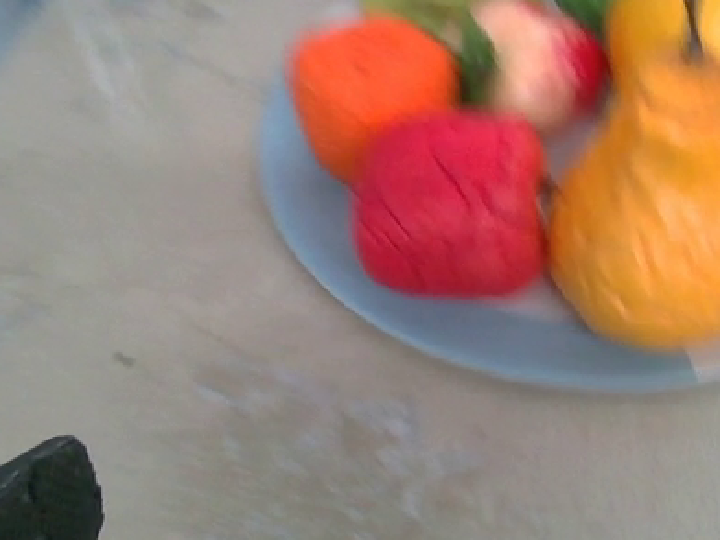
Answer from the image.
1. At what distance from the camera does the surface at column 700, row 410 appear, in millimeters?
211 millimeters
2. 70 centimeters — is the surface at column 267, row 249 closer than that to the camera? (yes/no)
yes
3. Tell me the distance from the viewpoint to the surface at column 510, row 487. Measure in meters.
0.205 meters
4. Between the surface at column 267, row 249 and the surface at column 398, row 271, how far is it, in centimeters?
7.2 centimeters
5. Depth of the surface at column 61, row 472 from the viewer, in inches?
3.8 inches
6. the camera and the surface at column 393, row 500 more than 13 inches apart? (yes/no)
no
